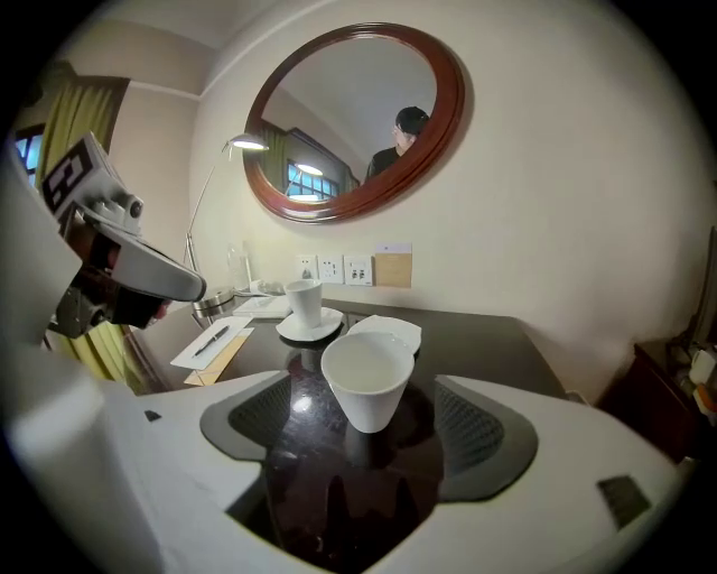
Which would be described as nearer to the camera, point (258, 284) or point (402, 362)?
point (402, 362)

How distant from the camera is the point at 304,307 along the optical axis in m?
0.33

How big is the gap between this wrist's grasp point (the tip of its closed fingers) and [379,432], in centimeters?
12.1

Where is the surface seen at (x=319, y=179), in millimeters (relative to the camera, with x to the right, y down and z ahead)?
(-118, -323, 439)

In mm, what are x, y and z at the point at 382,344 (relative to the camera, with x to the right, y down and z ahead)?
(19, 46, 138)

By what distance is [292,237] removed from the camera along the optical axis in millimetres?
546

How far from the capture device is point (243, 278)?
677 mm

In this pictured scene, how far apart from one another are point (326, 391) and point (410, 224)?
40.1 cm

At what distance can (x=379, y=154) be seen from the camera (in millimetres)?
362

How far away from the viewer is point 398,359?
0.13m

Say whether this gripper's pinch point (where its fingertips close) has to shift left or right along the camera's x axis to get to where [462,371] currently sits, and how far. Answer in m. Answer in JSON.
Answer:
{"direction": "right", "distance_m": 0.164}

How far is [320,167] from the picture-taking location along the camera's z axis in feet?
1.40

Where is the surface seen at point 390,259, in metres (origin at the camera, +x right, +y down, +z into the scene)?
(0.082, -0.082, 0.449)

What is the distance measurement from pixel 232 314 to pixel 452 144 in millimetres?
763

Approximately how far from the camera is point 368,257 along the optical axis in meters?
0.46

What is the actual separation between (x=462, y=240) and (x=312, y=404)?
0.45 meters

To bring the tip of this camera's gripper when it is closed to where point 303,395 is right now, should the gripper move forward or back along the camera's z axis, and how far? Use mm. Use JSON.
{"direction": "forward", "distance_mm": 102}

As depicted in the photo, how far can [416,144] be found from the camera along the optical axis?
1.047 ft

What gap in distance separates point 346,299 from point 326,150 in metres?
0.46

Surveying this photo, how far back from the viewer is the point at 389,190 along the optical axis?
37.3cm

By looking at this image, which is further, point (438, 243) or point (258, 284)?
point (258, 284)

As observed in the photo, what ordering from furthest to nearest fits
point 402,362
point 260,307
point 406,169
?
point 260,307
point 406,169
point 402,362

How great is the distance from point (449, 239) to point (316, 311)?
0.36 m

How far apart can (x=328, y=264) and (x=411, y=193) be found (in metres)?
0.31

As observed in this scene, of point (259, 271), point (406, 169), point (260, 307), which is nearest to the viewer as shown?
point (406, 169)

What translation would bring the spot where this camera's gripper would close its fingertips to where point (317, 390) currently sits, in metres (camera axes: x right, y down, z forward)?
(-0.053, 0.090, 0.109)

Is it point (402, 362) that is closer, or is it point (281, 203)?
point (402, 362)
